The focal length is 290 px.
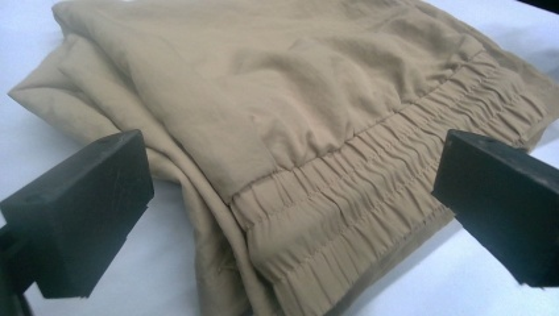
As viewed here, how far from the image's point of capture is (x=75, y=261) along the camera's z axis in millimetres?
55

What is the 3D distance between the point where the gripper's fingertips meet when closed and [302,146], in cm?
5.8

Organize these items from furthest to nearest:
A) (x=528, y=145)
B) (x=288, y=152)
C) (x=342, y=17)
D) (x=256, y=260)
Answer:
(x=342, y=17) → (x=528, y=145) → (x=288, y=152) → (x=256, y=260)

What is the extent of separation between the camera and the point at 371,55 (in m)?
0.23

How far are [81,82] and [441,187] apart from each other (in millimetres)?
179

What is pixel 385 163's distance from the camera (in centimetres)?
16.7

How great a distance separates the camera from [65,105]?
0.15 m

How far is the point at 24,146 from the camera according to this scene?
0.15 metres

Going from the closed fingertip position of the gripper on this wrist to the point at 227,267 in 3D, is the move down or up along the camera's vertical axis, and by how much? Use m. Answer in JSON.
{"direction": "down", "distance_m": 0.048}

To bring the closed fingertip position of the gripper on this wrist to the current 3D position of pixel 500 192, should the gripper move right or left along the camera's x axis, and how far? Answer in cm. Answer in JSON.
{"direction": "right", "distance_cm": 4.6}

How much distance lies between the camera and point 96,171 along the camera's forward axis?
0.06 m

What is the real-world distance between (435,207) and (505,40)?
294 mm

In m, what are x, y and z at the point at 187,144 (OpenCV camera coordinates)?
(-0.042, -0.007, 0.132)

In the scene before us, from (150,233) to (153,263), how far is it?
0.050 ft

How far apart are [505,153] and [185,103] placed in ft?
0.42

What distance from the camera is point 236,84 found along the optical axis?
0.637 feet

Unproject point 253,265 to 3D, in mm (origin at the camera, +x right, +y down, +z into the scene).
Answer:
(-10, 41, 109)

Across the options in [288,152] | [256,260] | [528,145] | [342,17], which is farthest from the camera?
[342,17]

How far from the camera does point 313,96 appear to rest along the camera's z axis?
19.4 centimetres

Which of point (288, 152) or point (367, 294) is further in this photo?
point (288, 152)

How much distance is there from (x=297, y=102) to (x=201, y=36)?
10.0 centimetres

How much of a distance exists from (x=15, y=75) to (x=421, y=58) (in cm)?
30.0

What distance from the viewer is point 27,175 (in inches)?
5.57

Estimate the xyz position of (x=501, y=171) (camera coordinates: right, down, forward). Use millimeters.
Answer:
(51, 3, 65)

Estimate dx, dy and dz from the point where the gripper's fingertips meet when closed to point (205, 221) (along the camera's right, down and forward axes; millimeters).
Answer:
(-35, 31, 9)

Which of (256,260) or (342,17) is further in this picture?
(342,17)

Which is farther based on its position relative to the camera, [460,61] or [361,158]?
[460,61]
